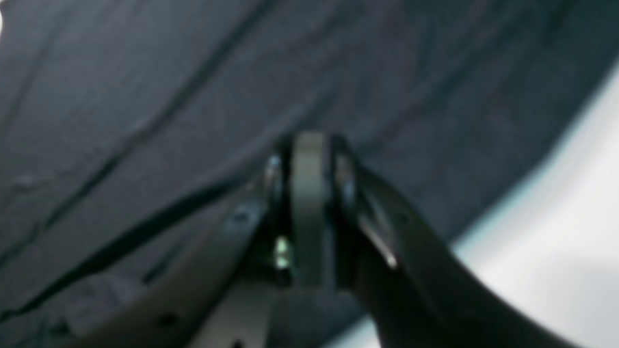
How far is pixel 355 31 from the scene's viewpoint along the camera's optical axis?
0.693 ft

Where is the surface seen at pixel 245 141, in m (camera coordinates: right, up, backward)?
(-0.039, 0.019, -0.231)

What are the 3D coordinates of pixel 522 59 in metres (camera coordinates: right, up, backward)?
(0.091, 0.049, -0.159)

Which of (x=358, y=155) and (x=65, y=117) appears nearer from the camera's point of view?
(x=358, y=155)

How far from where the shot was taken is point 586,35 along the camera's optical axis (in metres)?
0.148

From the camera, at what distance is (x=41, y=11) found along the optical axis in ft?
1.610

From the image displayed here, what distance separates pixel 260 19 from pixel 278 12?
15mm

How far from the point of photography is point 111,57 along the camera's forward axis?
1.165 feet

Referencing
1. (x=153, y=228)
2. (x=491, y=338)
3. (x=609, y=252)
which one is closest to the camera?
(x=491, y=338)

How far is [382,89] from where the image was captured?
0.191 meters

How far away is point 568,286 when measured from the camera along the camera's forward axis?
12.6 centimetres

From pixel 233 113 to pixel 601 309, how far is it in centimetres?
21.0

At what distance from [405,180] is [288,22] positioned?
136 mm

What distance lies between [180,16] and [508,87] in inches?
10.26

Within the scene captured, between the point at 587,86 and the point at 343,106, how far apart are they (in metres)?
0.106

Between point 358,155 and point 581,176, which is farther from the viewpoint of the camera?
point 358,155

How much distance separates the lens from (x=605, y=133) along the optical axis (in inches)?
5.28

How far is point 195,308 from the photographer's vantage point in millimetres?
60

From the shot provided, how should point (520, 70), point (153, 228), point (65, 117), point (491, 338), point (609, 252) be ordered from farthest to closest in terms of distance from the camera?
point (65, 117) > point (153, 228) > point (520, 70) > point (609, 252) > point (491, 338)

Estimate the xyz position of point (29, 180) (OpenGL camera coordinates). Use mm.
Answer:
(-272, -7, -374)

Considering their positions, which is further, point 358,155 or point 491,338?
point 358,155

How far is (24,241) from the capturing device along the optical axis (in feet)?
1.121
